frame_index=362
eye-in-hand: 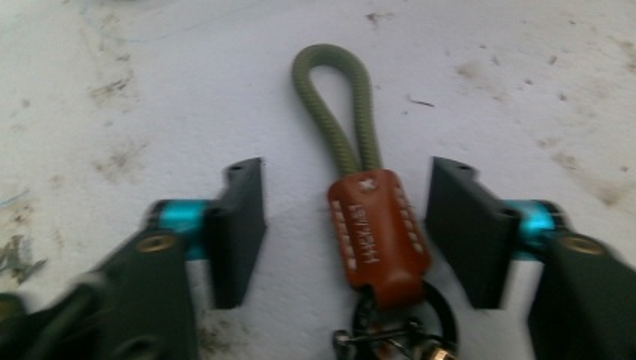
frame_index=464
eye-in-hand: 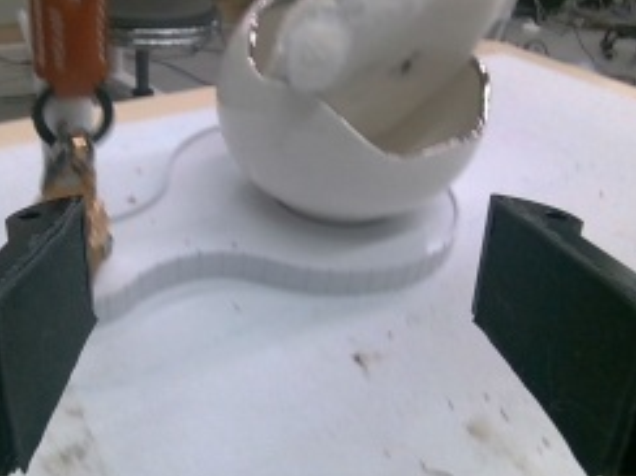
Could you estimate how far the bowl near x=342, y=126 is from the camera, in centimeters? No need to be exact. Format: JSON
{"value_cm": 24}
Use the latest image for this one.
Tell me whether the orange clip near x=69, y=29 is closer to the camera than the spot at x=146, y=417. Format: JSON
{"value": true}
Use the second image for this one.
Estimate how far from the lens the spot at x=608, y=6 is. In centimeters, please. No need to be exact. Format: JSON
{"value_cm": 383}
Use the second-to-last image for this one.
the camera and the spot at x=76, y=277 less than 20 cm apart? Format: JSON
{"value": true}
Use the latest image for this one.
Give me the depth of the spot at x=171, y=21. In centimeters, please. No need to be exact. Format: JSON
{"value_cm": 102}
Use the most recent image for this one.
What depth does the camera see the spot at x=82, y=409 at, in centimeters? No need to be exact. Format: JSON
{"value_cm": 19}
